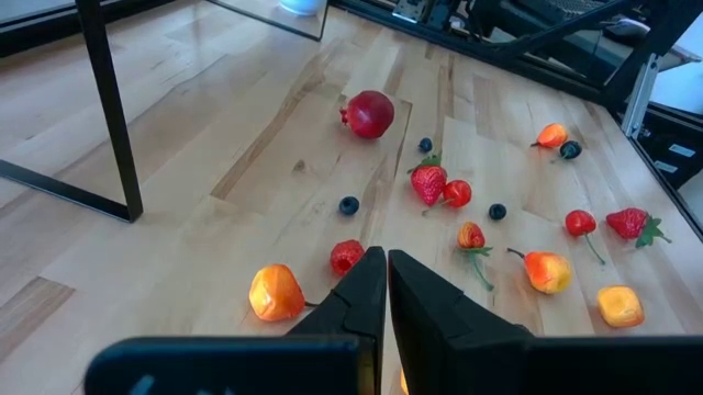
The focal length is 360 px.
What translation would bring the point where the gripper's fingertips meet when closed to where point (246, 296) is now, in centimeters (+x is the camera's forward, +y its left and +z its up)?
(11.5, 7.8, -4.2)

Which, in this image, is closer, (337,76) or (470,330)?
(470,330)

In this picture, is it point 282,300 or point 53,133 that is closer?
point 282,300

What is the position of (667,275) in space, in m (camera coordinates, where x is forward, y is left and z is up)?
(0.355, -0.315, -0.076)

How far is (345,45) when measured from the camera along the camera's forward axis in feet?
1.76

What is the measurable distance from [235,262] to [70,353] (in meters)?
0.10

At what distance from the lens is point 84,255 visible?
0.713 feet

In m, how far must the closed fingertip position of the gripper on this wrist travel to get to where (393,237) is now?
0.19

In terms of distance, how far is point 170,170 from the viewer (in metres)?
0.28

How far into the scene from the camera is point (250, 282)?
232mm

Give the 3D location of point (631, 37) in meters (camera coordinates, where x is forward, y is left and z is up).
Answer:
(0.653, -0.513, 0.303)

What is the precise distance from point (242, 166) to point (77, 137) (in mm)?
131

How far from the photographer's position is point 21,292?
0.641ft

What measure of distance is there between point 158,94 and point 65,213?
0.16 m

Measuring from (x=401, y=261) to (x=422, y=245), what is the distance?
210mm

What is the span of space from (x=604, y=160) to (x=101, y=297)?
0.58m

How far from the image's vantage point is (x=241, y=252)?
24.8 cm

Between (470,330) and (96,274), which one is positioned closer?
(470,330)

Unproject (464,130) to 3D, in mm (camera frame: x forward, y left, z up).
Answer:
(453, -140, 90)

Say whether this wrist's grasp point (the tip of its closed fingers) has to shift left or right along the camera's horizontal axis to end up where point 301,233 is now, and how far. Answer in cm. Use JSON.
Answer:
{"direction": "left", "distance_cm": 5.1}

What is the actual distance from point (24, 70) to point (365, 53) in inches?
15.61

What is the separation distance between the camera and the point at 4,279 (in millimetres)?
197

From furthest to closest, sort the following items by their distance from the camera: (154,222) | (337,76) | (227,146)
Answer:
(337,76) > (227,146) > (154,222)

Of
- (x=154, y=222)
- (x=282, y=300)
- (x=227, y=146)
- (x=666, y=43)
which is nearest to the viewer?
(x=282, y=300)

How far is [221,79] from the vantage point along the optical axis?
395mm

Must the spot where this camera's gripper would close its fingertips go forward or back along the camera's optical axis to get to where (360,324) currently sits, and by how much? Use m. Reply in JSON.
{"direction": "back", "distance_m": 0.048}

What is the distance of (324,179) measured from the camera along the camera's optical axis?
324 millimetres
